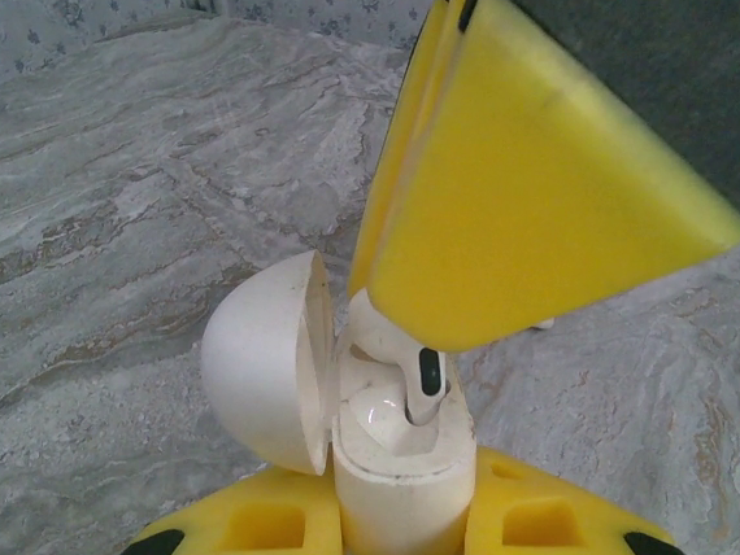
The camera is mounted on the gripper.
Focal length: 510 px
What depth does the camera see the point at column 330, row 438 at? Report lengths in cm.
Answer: 7.4 centimeters.
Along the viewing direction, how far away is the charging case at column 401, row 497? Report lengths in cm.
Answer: 6.5 centimeters.
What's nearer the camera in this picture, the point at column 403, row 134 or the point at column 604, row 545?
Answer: The point at column 604, row 545.
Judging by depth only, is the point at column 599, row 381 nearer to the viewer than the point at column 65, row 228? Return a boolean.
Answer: True
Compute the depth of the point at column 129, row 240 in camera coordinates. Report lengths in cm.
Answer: 34.2 centimeters.
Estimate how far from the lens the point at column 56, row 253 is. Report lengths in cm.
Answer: 33.2 centimeters.
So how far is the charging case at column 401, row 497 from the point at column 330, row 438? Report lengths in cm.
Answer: 1.4 centimeters.
